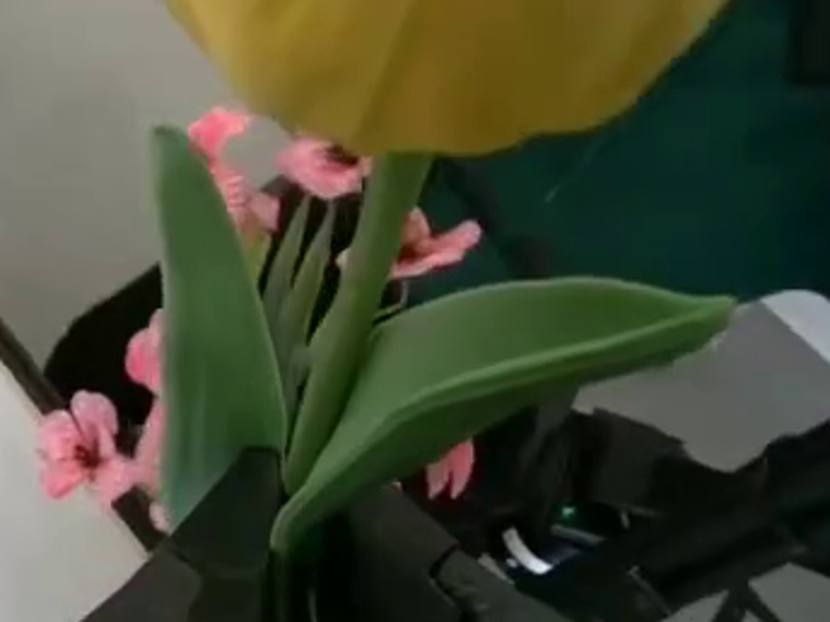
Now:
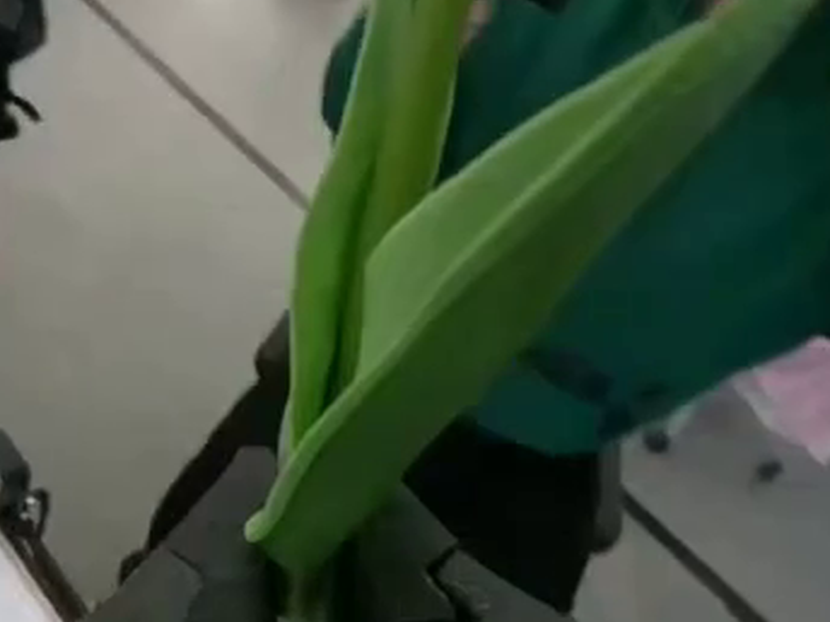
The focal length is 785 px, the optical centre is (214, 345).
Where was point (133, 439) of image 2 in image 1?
[65, 294]
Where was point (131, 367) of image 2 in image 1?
[63, 224]
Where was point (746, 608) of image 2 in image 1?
hidden
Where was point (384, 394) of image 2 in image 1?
on the gripper
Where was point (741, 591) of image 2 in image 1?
hidden
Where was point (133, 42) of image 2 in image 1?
out of view
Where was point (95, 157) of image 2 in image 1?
[27, 10]
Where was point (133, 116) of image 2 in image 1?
out of view
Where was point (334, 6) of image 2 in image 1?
out of view
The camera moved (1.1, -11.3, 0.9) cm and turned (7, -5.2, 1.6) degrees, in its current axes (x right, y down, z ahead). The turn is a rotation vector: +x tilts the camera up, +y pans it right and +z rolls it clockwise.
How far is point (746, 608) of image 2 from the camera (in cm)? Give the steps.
Same point in image 1: hidden, so can't triangulate
Depth by eye ≈ 199.3 cm
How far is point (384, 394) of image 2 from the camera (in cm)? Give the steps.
Same point in image 1: it moves with the camera, so can't triangulate
Depth by eye ≈ 7.5 cm
